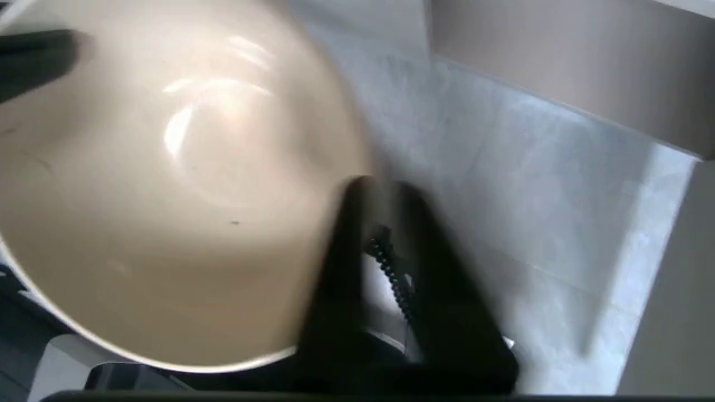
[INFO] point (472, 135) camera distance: 25.7 inches.
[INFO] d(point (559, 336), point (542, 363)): 2.5 inches.
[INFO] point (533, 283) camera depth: 26.1 inches.
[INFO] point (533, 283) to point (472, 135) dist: 11.5 inches.
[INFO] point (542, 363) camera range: 26.9 inches.
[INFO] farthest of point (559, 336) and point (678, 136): Point (559, 336).
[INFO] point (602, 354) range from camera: 25.5 inches.
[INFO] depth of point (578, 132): 23.8 inches.
